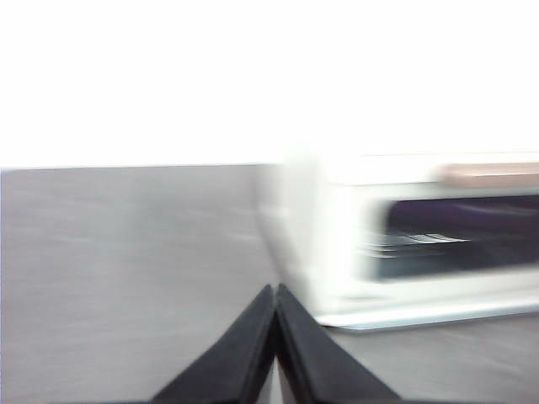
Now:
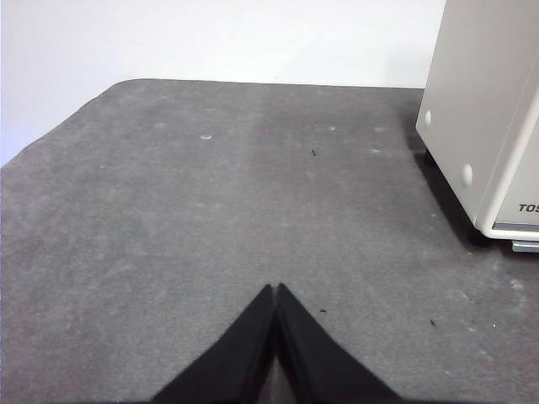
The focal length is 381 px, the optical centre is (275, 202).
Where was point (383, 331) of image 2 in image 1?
out of view
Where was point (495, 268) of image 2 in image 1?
hidden
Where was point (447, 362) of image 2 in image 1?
out of view
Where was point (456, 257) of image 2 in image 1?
hidden
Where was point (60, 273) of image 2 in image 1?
out of view
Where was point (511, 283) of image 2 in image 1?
hidden
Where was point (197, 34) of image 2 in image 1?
[65, 126]
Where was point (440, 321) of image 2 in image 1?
out of view
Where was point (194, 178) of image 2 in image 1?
[63, 292]
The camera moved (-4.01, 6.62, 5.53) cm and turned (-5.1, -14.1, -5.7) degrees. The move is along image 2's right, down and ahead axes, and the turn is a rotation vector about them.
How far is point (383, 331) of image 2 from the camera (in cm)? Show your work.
Match in image 1: out of view, so can't triangulate
Depth ≈ 25.4 cm
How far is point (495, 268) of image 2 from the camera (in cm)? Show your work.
Match in image 1: hidden, so can't triangulate
Depth ≈ 30.7 cm
